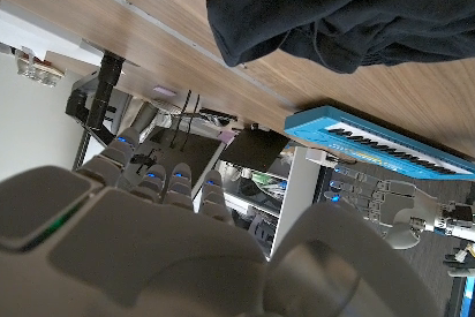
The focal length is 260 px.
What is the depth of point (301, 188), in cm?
219.3
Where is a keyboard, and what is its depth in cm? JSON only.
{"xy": [324, 126], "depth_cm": 49.6}
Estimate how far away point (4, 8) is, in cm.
47.4
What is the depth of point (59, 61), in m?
1.04
